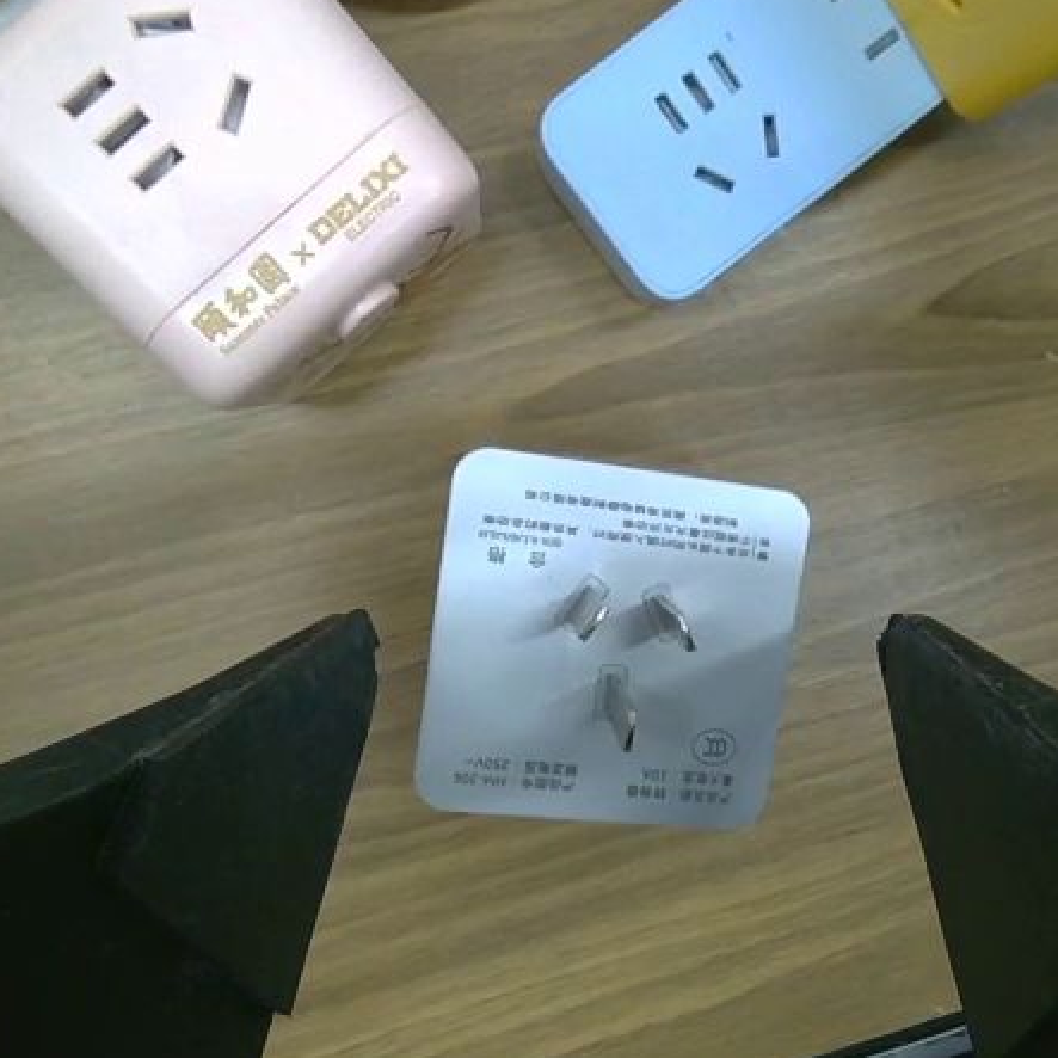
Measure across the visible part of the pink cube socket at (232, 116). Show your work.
Real size: about 5.5 cm
Edges: (68, 269), (344, 12)
Size in the image = sqrt((344 - 68)^2 + (269 - 12)^2) = 377 px
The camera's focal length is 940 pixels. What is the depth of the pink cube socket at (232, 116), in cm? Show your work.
Depth = focal length * real size / size in the image = 940 * 5.5 / 377 = 13.7 cm
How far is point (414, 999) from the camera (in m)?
0.220
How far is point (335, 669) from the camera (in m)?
0.134
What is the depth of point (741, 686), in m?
0.157
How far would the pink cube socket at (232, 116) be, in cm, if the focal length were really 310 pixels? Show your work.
Depth = focal length * real size / size in the image = 310 * 5.5 / 377 = 4.5 cm
